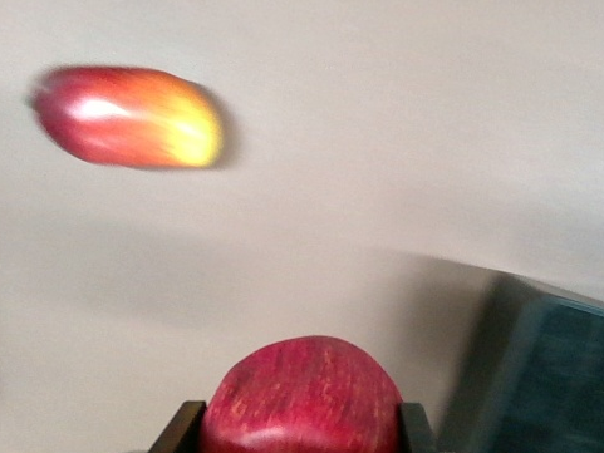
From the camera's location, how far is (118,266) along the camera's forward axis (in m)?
0.383

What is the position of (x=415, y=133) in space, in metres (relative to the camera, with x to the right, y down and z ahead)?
(0.080, -0.065, 0.344)

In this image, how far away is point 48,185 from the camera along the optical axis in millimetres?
378

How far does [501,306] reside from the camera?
1.030ft

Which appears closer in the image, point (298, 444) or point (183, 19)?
point (298, 444)

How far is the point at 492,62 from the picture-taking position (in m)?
0.331

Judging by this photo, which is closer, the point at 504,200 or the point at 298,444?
the point at 298,444

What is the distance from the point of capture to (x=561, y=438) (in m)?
0.362

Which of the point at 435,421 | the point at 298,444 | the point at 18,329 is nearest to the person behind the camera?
the point at 298,444

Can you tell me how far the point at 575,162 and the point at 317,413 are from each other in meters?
0.297

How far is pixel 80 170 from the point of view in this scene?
374 mm

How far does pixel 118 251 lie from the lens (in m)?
0.381

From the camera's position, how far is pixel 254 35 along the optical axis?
13.63 inches

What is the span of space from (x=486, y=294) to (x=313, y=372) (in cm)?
25.7

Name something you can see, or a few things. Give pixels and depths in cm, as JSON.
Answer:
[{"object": "apple", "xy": [298, 446], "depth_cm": 12.3}]

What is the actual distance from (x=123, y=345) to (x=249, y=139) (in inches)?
7.59

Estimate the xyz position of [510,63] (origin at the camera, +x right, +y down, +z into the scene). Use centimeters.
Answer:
(14.3, -11.2, 33.0)

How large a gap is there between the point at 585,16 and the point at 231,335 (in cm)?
33.9
